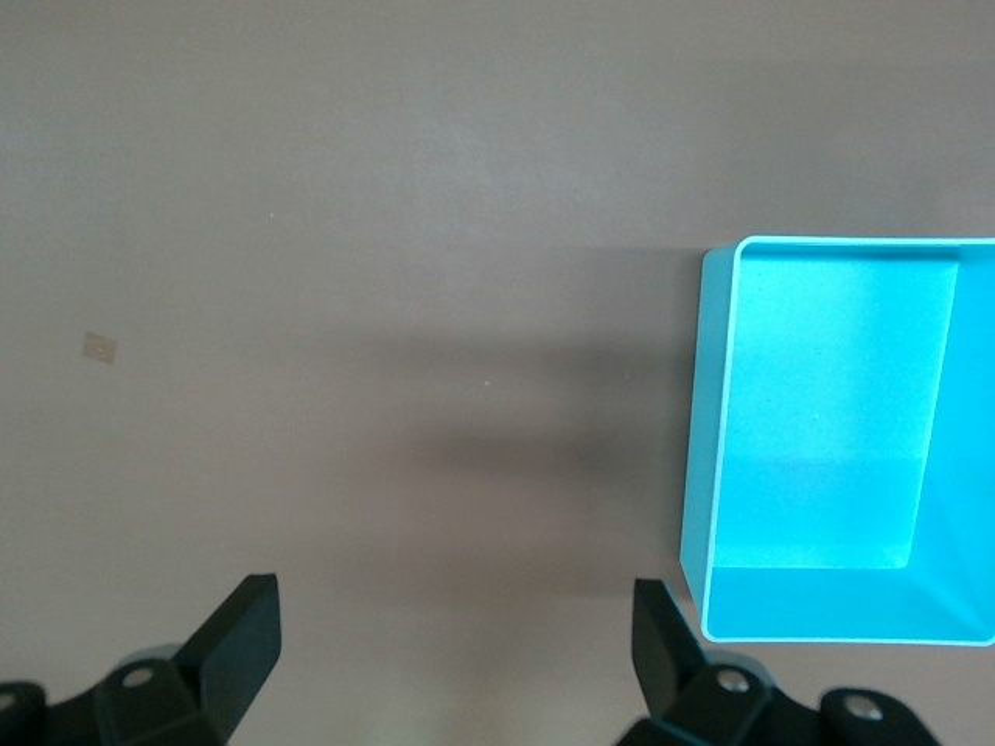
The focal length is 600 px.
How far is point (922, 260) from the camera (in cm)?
51.4
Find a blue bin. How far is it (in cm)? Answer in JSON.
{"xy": [841, 496], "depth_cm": 56.0}
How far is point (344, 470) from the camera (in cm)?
56.5
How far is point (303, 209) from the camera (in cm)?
51.8
